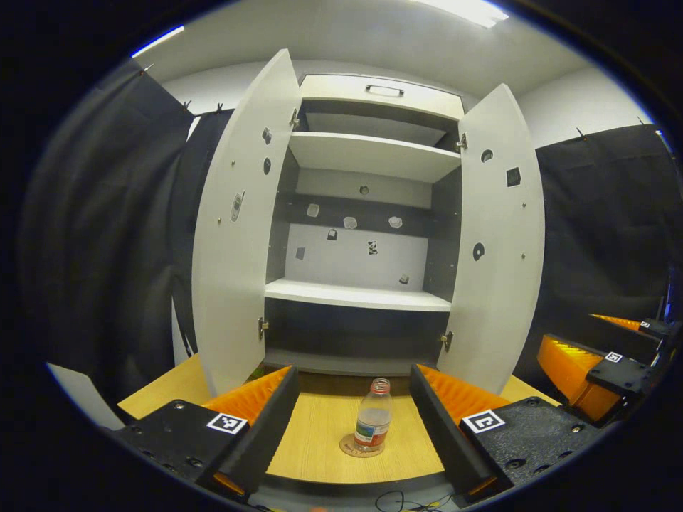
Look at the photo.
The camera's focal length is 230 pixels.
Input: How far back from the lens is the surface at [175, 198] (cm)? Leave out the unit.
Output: 83.5
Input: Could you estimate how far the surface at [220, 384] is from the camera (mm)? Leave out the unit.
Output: 279
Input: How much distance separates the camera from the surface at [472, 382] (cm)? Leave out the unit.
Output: 34.0
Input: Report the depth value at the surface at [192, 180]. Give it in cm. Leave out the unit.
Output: 87.0
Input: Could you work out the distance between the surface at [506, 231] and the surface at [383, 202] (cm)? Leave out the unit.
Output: 50.5
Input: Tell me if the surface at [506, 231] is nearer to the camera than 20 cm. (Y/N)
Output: N.
